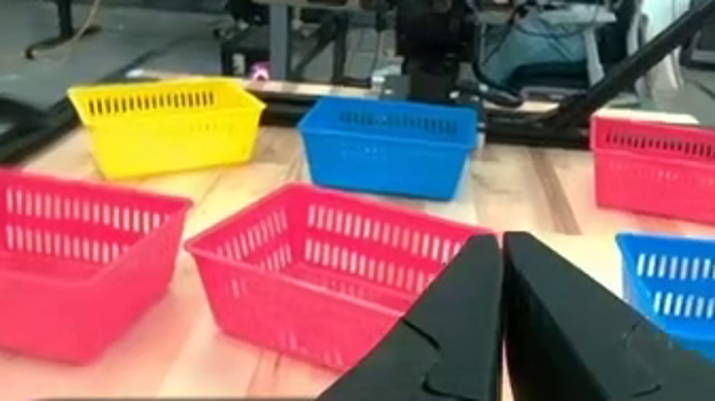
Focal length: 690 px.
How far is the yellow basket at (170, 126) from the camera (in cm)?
58.3
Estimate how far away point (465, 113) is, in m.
0.670
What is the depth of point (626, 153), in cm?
60.5
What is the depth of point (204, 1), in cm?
362.7
